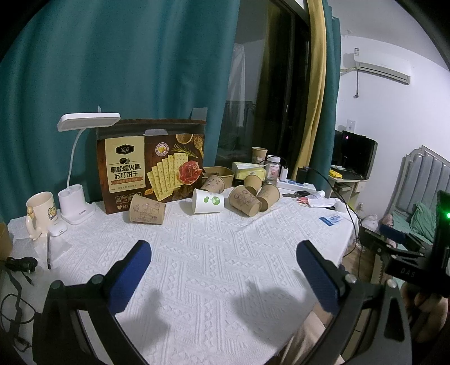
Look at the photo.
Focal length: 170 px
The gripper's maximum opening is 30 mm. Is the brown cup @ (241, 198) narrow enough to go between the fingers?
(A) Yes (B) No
B

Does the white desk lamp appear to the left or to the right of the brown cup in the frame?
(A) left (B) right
A

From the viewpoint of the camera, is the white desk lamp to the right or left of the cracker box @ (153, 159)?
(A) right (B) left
B

